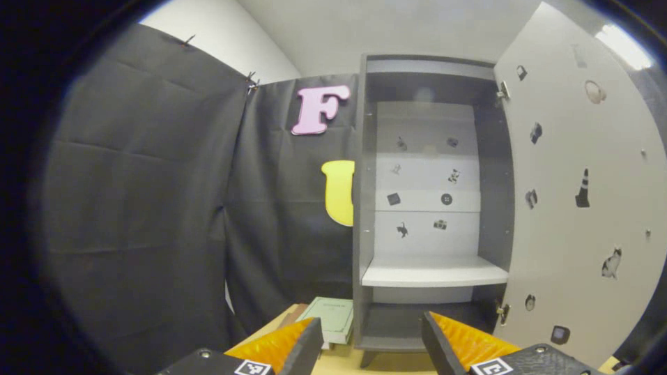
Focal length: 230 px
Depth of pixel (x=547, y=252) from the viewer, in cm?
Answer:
22.6 centimetres
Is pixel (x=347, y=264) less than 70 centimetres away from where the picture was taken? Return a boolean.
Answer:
false
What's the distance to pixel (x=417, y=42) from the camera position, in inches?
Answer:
71.0 inches
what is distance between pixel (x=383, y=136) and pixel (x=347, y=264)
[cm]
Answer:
59.9 centimetres
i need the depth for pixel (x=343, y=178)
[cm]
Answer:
95.9 centimetres
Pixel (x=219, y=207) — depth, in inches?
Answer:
39.3 inches
